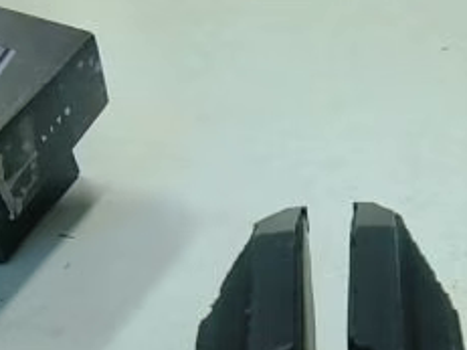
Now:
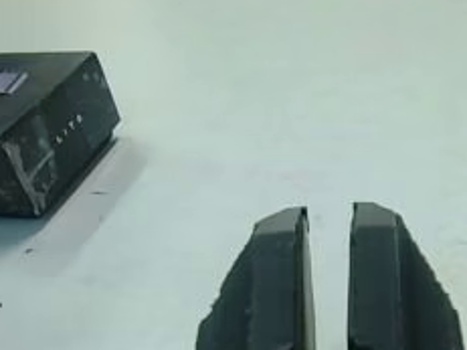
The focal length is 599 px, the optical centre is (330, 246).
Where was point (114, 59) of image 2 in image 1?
hidden
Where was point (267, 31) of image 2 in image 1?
[235, 62]
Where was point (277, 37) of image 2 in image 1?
[245, 69]
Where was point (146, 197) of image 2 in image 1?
[114, 242]
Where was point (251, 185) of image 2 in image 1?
[219, 231]
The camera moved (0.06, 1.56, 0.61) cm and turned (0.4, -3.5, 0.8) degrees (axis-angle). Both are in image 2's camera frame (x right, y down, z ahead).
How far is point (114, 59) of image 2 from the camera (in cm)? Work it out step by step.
In image 1: hidden, so can't triangulate
Estimated depth ≈ 26.7 cm
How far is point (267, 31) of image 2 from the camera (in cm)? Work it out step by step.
In image 1: (235, 62)
Lens distortion: small
Without the rotation = (235, 62) rotated by (-0.4, 3.5, -0.8) degrees = (270, 69)
Parallax in y = 69 − 31 = 38 px
Pixels from centre = 69 − 246 = -177 px
Depth = (focal length × move down − pixels from centre × move ahead) ÷ parallax = (599 × 1.56 − (-177) × 0.61) ÷ 38 = (934.44 − (-107.97)) ÷ 38 = 1042.41 ÷ 38 = 27.4 cm
